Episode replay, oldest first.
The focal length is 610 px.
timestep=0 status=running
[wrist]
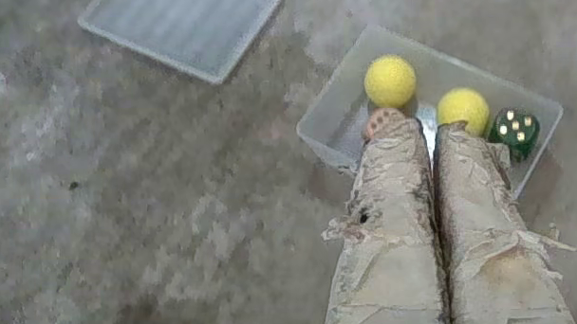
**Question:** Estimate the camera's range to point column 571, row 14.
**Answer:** 0.811m

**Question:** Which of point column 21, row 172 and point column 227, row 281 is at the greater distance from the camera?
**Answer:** point column 21, row 172

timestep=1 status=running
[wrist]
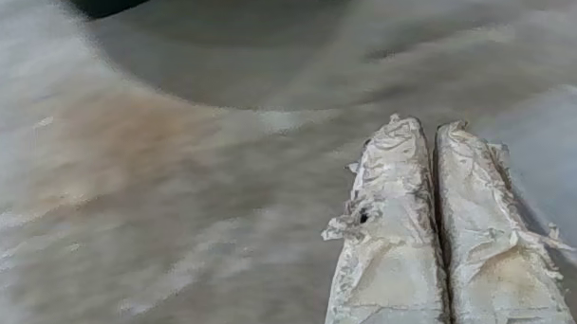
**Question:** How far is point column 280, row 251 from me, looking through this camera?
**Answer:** 0.862m

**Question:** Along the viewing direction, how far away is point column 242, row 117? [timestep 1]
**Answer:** 1.043m

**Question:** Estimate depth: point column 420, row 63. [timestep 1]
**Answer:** 1.030m

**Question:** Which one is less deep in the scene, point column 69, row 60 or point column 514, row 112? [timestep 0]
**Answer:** point column 514, row 112

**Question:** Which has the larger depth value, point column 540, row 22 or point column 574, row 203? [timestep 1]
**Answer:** point column 540, row 22

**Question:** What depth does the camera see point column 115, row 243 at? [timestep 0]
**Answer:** 0.811m

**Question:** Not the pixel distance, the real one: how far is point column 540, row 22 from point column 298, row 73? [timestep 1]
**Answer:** 0.439m

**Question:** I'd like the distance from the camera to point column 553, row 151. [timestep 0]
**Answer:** 0.730m

